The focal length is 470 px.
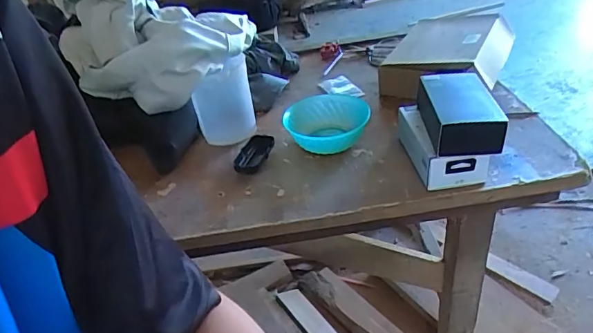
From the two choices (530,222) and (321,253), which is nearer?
(321,253)

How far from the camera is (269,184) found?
34.48 inches

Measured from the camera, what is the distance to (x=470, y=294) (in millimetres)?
1019

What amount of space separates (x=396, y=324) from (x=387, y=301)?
7.8 centimetres

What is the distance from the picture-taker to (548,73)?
2497mm

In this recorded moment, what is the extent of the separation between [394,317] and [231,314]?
1099 millimetres

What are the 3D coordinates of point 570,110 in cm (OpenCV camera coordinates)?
(128.8, -26.2, 219.9)

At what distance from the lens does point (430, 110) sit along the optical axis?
32.67 inches

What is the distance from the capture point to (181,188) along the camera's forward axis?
874 millimetres

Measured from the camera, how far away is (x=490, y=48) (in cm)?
105.0

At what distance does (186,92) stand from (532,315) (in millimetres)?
1072

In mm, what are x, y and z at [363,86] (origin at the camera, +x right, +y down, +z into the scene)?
(167, -200, 1174)

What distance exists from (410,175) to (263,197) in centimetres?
26.3

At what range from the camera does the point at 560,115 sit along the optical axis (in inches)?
86.57

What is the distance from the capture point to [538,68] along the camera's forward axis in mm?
2587

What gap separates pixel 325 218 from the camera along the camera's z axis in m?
0.774

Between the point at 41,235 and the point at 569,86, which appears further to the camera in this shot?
the point at 569,86

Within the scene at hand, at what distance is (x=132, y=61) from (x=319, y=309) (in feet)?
2.815

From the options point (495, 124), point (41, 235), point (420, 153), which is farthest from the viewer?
point (420, 153)

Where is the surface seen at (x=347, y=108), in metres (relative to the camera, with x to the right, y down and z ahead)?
(0.110, -0.125, 1.017)

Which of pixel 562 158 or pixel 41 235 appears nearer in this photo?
pixel 41 235

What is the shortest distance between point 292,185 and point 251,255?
714mm

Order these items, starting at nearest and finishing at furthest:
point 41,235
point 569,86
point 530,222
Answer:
point 41,235
point 530,222
point 569,86
